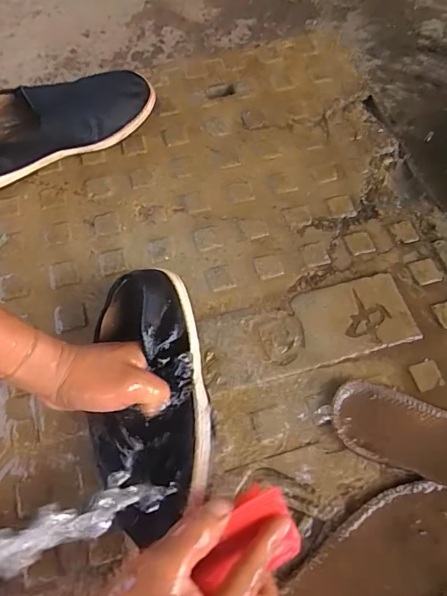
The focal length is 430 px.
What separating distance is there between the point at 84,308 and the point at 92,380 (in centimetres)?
14.0

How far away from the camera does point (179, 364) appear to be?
367mm

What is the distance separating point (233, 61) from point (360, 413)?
0.495m

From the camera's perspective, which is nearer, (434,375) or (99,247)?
(434,375)

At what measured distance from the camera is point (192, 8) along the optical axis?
3.915ft

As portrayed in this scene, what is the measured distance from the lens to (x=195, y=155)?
1.780 feet

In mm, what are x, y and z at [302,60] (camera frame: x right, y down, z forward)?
(107, -319, 583)

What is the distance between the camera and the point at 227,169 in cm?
53.0

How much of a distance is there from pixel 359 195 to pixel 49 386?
39.5cm

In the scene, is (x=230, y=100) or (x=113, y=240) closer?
(x=113, y=240)

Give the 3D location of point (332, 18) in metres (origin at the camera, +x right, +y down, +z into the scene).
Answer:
(0.273, -0.698, 1.083)

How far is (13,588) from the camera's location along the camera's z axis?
0.338m

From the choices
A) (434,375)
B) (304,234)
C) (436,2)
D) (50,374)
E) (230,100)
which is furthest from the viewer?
(436,2)

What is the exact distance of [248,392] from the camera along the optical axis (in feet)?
1.335

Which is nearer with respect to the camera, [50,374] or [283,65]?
[50,374]

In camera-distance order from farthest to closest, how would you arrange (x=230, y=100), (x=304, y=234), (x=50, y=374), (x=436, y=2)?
1. (x=436, y=2)
2. (x=230, y=100)
3. (x=304, y=234)
4. (x=50, y=374)

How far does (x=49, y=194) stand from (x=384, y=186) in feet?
1.324

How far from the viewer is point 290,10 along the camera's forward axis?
1.111 m

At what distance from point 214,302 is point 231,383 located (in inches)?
3.59

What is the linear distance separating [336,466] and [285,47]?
0.546 metres

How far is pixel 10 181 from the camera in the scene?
1.681ft

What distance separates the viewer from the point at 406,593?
1.053ft

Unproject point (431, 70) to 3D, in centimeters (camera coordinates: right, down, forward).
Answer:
(47.3, -51.8, 97.9)
